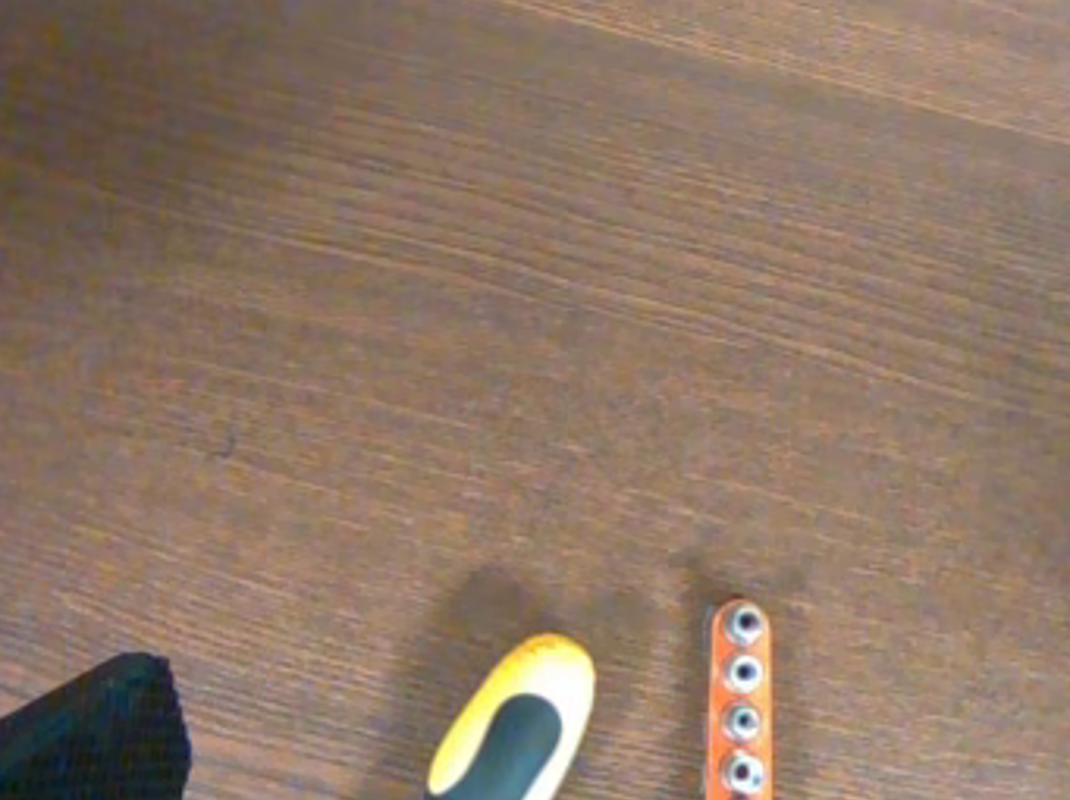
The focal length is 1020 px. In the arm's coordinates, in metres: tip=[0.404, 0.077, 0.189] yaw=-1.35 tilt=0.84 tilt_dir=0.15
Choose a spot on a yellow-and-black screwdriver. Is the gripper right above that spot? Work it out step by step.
Yellow-and-black screwdriver: pixel (503, 754)
Spot straight below the gripper: (616, 733)
Offset right in the image ≈ -0.028 m
Offset up in the image ≈ -0.005 m
Image right, in the arm's axes = (cos(yaw), sin(yaw)) = (cos(-1.35), sin(-1.35)) = (0.219, -0.976)
Image up, in the arm's axes = (-sin(yaw), cos(yaw)) = (0.976, 0.219)
Move = offset right * image right + offset up * image up = -0.028 * (0.219, -0.976) + (-0.005) * (0.976, 0.219) = (-0.011, 0.026) m
Goal = tip + move = (0.404, 0.077) + (-0.011, 0.026) = (0.393, 0.103) m
Distance to move = sqrt((-0.011)^2 + 0.026^2) = 0.028 m
Lined up (within 0.02 m)? 0.028 >= 0.02, so no
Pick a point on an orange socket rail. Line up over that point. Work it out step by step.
Orange socket rail: pixel (742, 629)
Spot straight below the gripper: (616, 733)
Offset right in the image ≈ 0.033 m
Offset up in the image ≈ 0.027 m
Image right, in the arm's axes = (cos(yaw), sin(yaw)) = (cos(-1.35), sin(-1.35)) = (0.219, -0.976)
Image up, in the arm's axes = (-sin(yaw), cos(yaw)) = (0.976, 0.219)
Move = offset right * image right + offset up * image up = 0.033 * (0.219, -0.976) + 0.027 * (0.976, 0.219) = (0.034, -0.026) m
Goal = tip + move = (0.404, 0.077) + (0.034, -0.026) = (0.438, 0.051) m
Distance to move = sqrt(0.034^2 + (-0.026)^2) = 0.043 m
Lined up before the move (within 0.02 m)? 0.043 >= 0.02, so no
